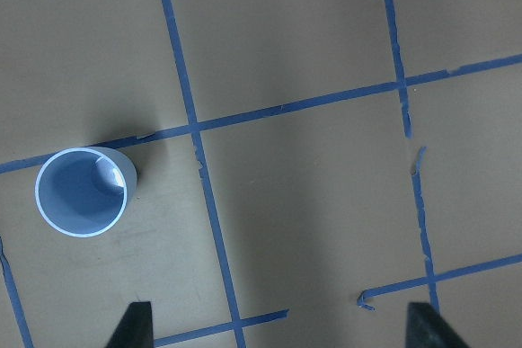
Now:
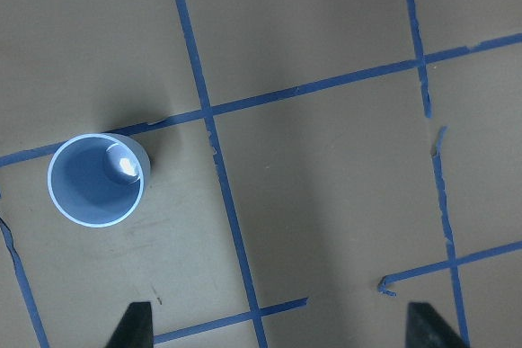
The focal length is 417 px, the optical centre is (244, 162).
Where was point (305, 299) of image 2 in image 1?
[285, 311]
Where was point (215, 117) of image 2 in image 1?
[201, 132]
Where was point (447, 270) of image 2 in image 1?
[426, 286]
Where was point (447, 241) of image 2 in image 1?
[426, 258]
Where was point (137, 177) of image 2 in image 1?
[123, 189]
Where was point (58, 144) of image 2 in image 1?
[48, 155]
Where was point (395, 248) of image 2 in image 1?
[375, 264]
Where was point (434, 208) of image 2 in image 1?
[413, 225]
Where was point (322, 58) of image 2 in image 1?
[307, 79]
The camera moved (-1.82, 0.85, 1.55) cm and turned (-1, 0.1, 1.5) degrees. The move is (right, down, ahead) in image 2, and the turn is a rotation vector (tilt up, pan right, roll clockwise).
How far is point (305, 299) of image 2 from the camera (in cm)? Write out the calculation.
Same point in image 1: (285, 311)
Lens distortion: small
Without the rotation = (285, 311) rotated by (1, -0.1, -1.5) degrees = (288, 302)
Parallax in x = 288 - 305 = -17 px
Pixels from centre = 288 - 244 = 44 px
Depth = (focal length * move right - pixels from centre * move ahead) / parallax = (417 * (-1.82) - 44 * 1.55) / (-17) = (-758.94 - 68.2) / (-17) = -827.14 / (-17) = 48.7 cm
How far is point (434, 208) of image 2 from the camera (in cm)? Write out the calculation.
Same point in image 1: (413, 225)
Lens distortion: small
Without the rotation = (413, 225) rotated by (1, -0.1, -1.5) degrees = (413, 213)
Parallax in x = 413 - 434 = -21 px
Pixels from centre = 413 - 244 = 169 px
Depth = (focal length * move right - pixels from centre * move ahead) / parallax = (417 * (-1.82) - 169 * 1.55) / (-21) = (-758.94 - 261.95) / (-21) = -1020.89 / (-21) = 48.6 cm
